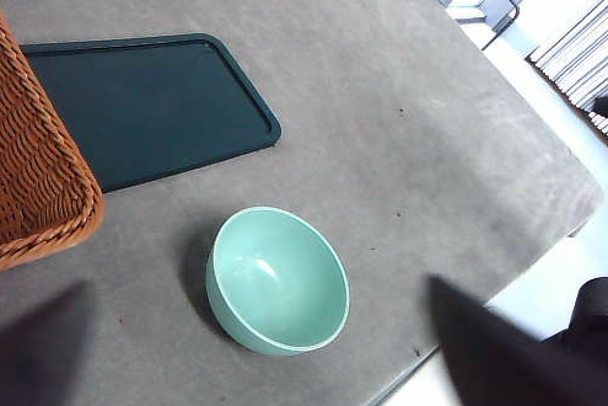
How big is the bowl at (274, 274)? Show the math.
Physical size ≈ 12.0 cm
Edge pixels: (277, 209), (277, 354)
Size in the image = 354 - 209 = 145 px
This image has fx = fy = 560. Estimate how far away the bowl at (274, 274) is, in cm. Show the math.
Distance = focal length * physical size / size in the image = 560 * 12.0 / 145 = 46.3 cm
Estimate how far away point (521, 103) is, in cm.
100.5
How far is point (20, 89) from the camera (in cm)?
41.6
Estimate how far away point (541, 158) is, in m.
0.911
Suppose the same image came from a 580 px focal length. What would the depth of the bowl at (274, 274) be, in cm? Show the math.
Distance = focal length * physical size / size in the image = 580 * 12.0 / 145 = 48.0 cm
